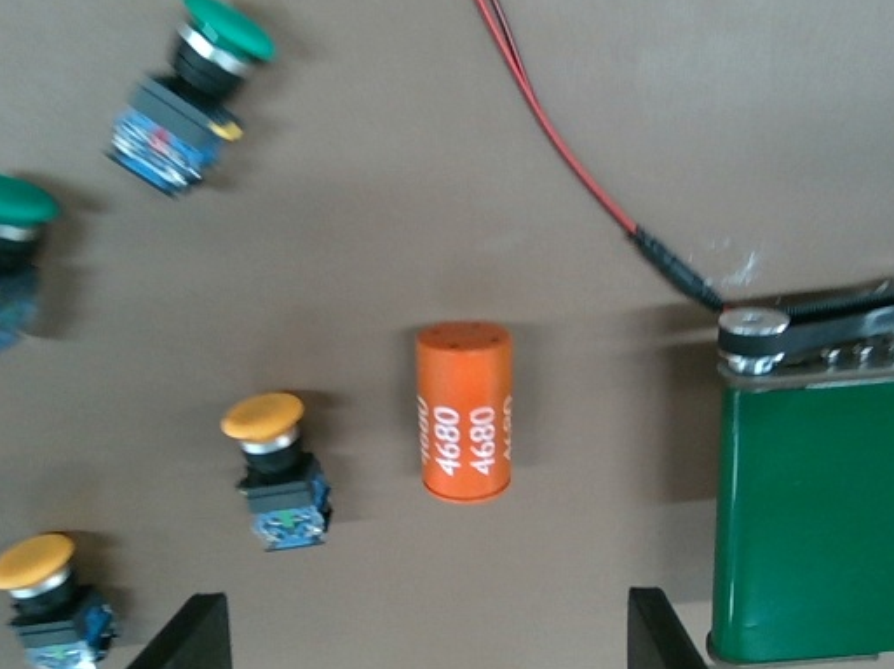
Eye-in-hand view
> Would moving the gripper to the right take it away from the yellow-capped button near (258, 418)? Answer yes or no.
yes
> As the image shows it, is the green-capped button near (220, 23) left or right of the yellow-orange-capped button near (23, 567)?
right
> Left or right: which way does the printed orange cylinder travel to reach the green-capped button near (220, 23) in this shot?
left
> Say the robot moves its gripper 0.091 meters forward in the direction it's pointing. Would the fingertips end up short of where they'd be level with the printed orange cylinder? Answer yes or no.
yes
